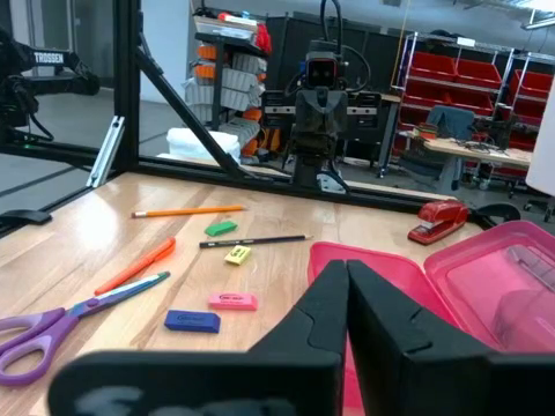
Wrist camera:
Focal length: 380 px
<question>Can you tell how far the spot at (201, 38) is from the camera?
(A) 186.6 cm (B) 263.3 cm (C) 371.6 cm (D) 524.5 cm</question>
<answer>B</answer>
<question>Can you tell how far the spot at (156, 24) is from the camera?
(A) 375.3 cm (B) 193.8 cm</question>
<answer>A</answer>
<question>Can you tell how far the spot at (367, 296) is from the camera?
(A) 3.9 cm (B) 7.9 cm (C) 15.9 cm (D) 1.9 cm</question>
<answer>B</answer>
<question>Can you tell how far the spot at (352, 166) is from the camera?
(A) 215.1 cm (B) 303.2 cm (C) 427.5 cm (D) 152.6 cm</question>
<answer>C</answer>
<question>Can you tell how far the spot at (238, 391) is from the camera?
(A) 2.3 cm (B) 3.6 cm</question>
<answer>B</answer>
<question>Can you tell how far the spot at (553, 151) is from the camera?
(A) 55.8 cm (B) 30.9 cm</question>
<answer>B</answer>
